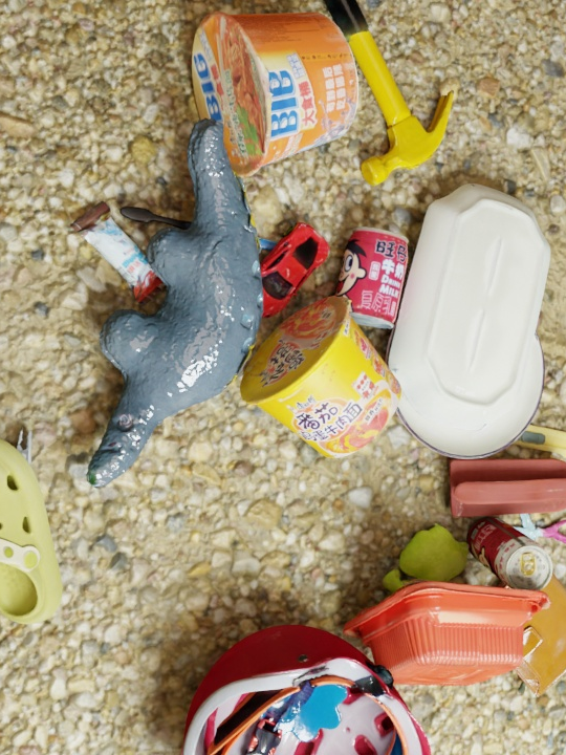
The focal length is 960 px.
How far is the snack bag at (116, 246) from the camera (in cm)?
93.1
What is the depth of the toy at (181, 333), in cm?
91.5
